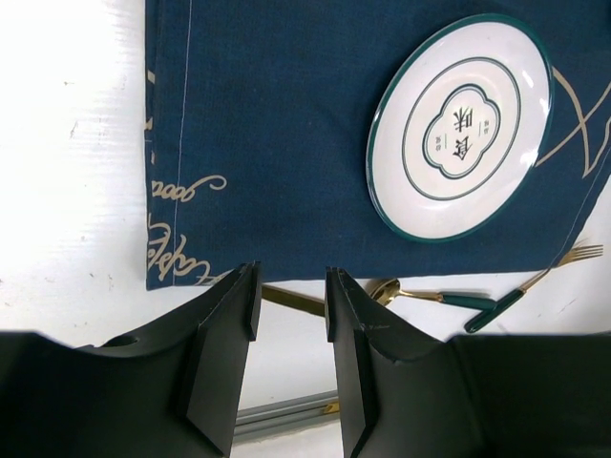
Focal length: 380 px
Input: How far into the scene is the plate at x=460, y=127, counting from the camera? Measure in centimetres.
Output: 30.5 centimetres
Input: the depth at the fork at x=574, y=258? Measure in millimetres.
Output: 463 millimetres
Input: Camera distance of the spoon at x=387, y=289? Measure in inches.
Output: 14.3 inches
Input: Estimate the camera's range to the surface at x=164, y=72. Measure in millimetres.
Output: 214 millimetres
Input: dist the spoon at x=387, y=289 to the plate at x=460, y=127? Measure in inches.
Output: 6.3 inches
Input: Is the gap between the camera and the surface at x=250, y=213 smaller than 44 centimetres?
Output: yes
